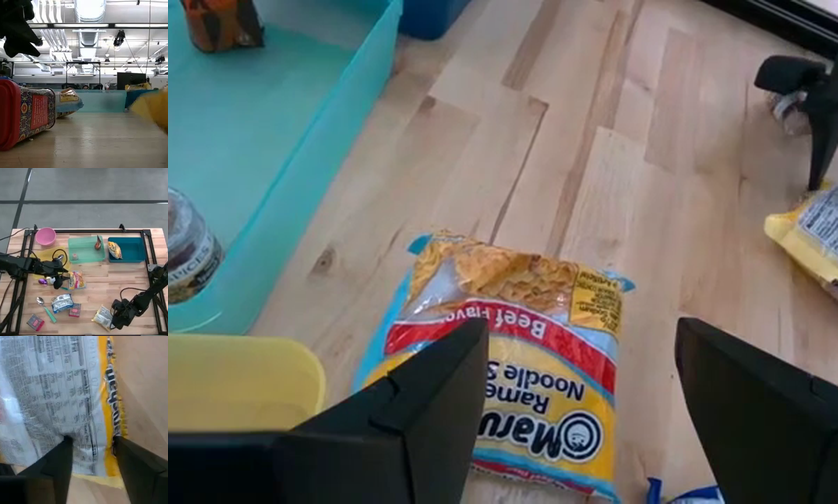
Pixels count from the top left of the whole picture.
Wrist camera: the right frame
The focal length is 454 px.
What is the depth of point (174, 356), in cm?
17.3
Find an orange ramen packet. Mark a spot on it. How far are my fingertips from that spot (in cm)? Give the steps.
Where the fingertips would meet: at (586, 335), depth: about 11.0 cm
Orange ramen packet: at (514, 351), depth: about 20.5 cm
Forward = object depth - fingertip depth = 20.5 - 11.0 = 9.5 cm
Right of the fingertips: about -2.4 cm
Down from the fingertips: about 2.4 cm
Straight-line distance = sqrt(forward^2 + right^2 + down^2) = sqrt(9.5^2 + (-2.4)^2 + 2.4^2) = 10.1 cm
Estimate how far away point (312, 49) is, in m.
0.33
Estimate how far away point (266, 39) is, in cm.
32.1
